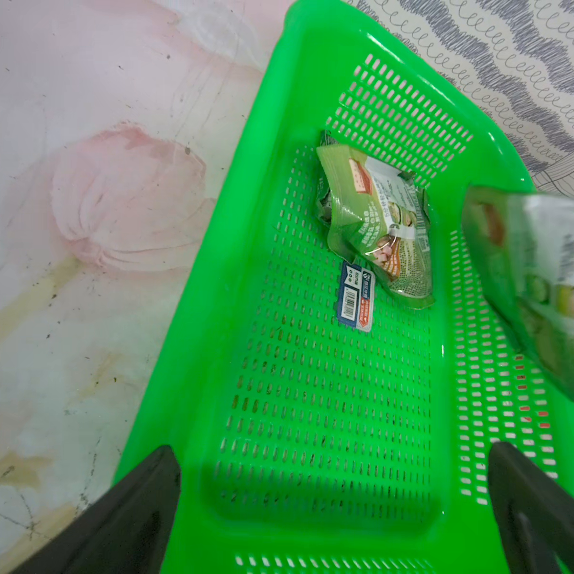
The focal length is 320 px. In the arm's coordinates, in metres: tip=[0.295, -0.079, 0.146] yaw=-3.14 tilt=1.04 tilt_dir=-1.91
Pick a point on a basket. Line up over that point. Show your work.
Basket: pixel (331, 429)
Going straight down, the gripper lands at: (230, 459)
Error right in the picture ≈ 0.068 m
Error up in the picture ≈ 0.018 m
Picture right, in the arm's axes = (cos(yaw), sin(yaw)) = (cos(-3.14), sin(-3.14)) = (-1.000, -0.002)
Picture up, in the arm's axes = (-sin(yaw), cos(yaw)) = (0.002, -1.000)
Move = error right × picture right + error up × picture up = 0.068 × (-1.000, -0.002) + 0.018 × (0.002, -1.000) = (-0.068, -0.018) m
New position = tip + move = (0.295, -0.079) + (-0.068, -0.018) = (0.227, -0.097) m
Distance to move = √((-0.068)² + (-0.018)²) = 0.070 m
Lined up to begin with (within 0.02 m)? 0.070 ≥ 0.02, so no
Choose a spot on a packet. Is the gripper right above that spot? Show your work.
Packet: pixel (369, 198)
Going straight down, the gripper lands at: (230, 459)
Error right in the picture ≈ 0.059 m
Error up in the picture ≈ 0.156 m
Picture right, in the arm's axes = (cos(yaw), sin(yaw)) = (cos(-3.14), sin(-3.14)) = (-1.000, -0.002)
Picture up, in the arm's axes = (-sin(yaw), cos(yaw)) = (0.002, -1.000)
Move = error right × picture right + error up × picture up = 0.059 × (-1.000, -0.002) + 0.156 × (0.002, -1.000) = (-0.059, -0.156) m
New position = tip + move = (0.295, -0.079) + (-0.059, -0.156) = (0.236, -0.235) m
Distance to move = √((-0.059)² + (-0.156)²) = 0.167 m
Lined up (within 0.02 m)? 0.167 ≥ 0.02, so no
